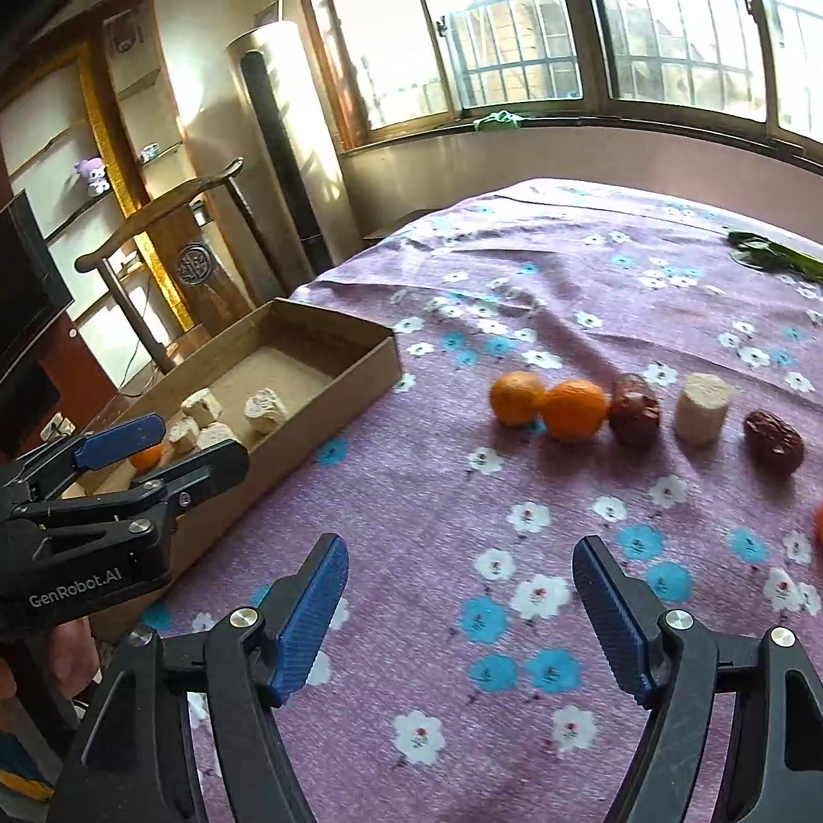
how wide is the orange at (575, 409), more than 20 mm? Write 1 for yes and 0 for no.
1
Distance of the purple flowered cloth at (463, 692) from the lens?
about 136 mm
